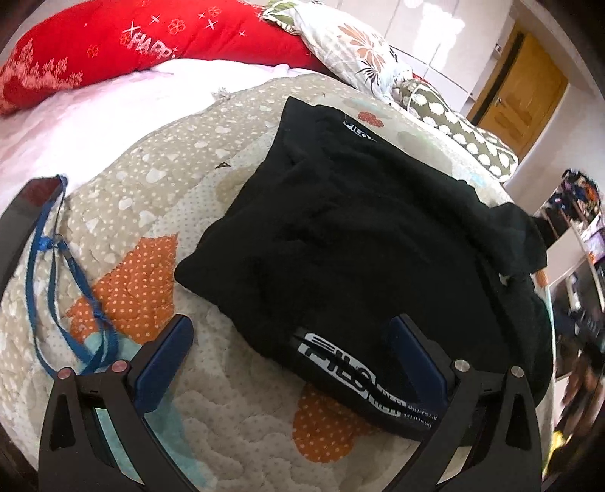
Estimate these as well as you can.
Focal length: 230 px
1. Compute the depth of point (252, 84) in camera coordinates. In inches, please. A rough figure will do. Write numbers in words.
twelve inches
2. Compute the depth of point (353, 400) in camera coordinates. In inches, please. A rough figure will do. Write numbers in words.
three inches
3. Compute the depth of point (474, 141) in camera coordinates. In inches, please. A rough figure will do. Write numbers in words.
seventeen inches
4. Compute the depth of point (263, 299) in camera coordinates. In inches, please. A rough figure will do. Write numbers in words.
four inches
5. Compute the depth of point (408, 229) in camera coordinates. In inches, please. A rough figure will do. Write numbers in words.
seven inches
